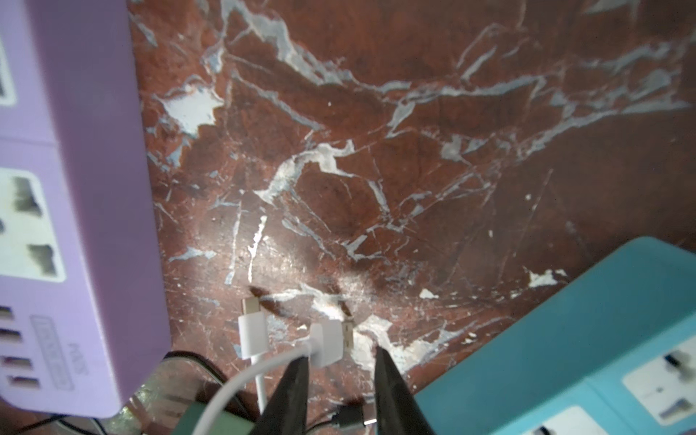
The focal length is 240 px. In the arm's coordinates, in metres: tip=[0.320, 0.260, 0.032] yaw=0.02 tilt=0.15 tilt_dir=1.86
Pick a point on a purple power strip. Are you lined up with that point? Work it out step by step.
Purple power strip: at (74, 210)
Where the gripper would land: (342, 331)
Gap right in the picture ≈ -0.078 m
Gap up in the picture ≈ 0.057 m
Picture right, in the arm's axes = (cos(yaw), sin(yaw)) = (cos(0.02), sin(0.02)) = (1.000, 0.020)
Picture up, in the arm's axes = (-sin(yaw), cos(yaw)) = (-0.020, 1.000)
Move = gap right × picture right + gap up × picture up = -0.078 × (1.000, 0.020) + 0.057 × (-0.020, 1.000) = (-0.079, 0.055) m
Goal = tip + move = (0.320, 0.260) + (-0.079, 0.055) = (0.241, 0.315) m
Length of the move = √((-0.079)² + 0.055²) = 0.096 m
Lined up (within 0.02 m)? 0.096 ≥ 0.02, so no
